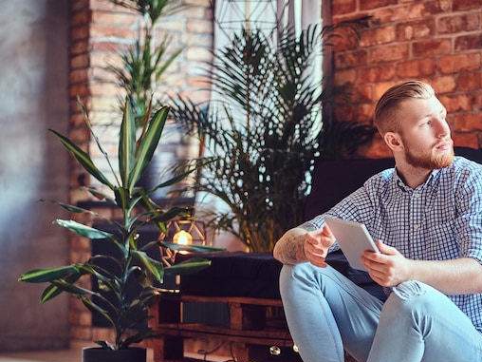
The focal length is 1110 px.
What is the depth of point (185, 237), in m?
5.371
